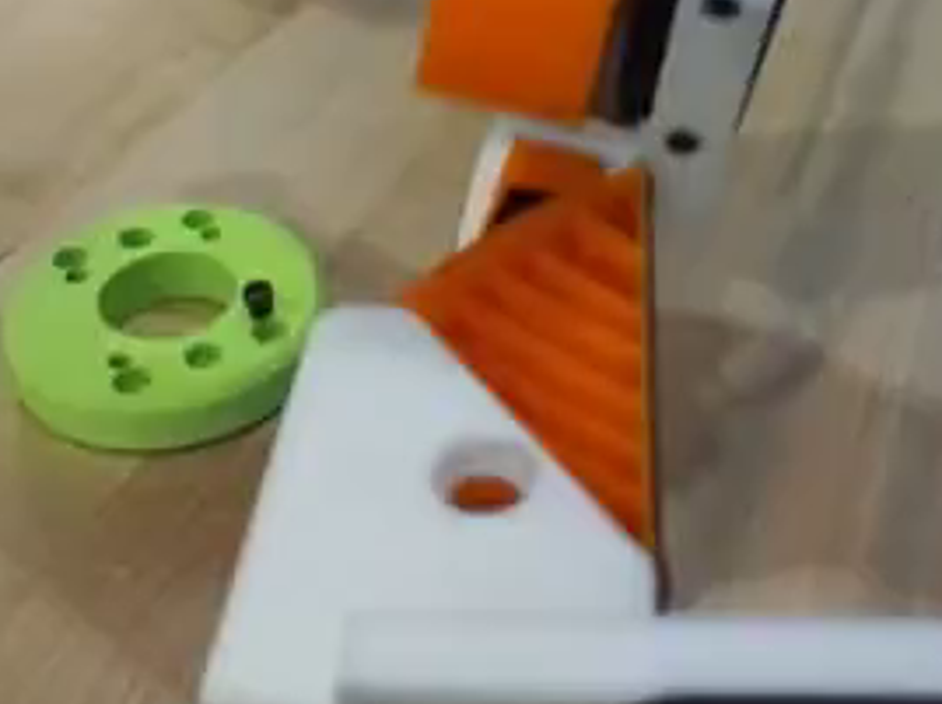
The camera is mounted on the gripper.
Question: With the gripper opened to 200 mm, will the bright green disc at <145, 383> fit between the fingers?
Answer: yes

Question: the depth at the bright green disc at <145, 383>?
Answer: 34.9 cm

